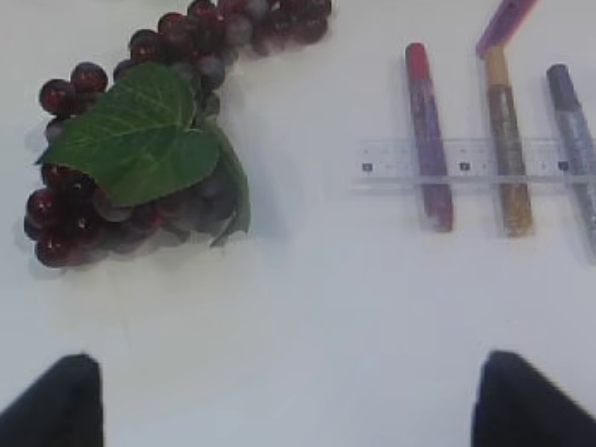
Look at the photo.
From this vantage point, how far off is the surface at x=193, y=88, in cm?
It's 43.1 centimeters away.

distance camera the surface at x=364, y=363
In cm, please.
The camera is 38.4 centimeters from the surface at x=364, y=363.

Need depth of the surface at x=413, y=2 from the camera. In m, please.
Somewhere near 0.533 meters.

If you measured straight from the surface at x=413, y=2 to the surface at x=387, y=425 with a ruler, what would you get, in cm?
Estimated: 28.3 centimeters.

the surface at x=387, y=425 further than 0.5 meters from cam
no

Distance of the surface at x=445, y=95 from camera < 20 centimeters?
no

